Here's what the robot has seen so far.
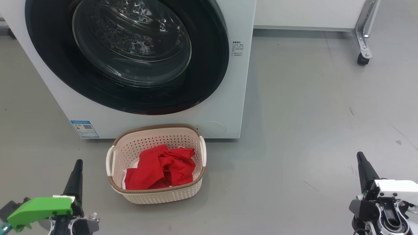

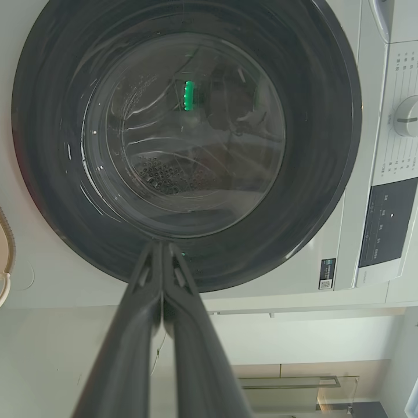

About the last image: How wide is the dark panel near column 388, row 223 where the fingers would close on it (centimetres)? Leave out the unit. 6.1
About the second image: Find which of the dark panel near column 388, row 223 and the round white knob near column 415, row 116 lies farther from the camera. dark panel
